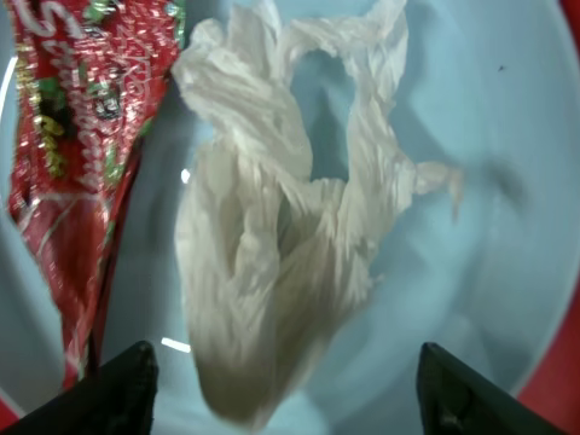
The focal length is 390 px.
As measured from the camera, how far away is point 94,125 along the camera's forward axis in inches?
4.43

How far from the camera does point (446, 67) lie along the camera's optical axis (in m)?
0.10

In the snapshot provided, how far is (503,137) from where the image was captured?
99 mm

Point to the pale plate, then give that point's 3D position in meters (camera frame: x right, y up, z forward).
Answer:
(508,181), at (0.056, 0.009, 0.100)

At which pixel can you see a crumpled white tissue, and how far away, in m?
[278, 242], 0.103 m

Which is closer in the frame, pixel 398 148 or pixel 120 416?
pixel 120 416

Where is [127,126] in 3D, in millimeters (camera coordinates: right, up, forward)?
(-46, 26, 110)

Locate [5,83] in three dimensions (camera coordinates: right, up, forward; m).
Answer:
(-0.088, 0.041, 0.119)

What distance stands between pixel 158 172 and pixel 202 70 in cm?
3.4

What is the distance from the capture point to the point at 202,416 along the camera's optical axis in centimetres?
13.7

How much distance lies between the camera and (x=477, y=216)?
4.06 inches

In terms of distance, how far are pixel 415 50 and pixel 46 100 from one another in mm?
103

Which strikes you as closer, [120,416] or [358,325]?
[120,416]

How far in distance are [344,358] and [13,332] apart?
0.11 metres

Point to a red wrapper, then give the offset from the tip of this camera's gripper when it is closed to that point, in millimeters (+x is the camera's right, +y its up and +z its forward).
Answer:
[73,157], offset (-63, 52, 19)

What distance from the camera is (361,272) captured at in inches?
4.15

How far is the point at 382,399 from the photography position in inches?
4.54

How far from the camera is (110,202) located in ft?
0.38

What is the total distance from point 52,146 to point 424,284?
0.11 metres

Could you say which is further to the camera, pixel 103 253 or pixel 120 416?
pixel 103 253
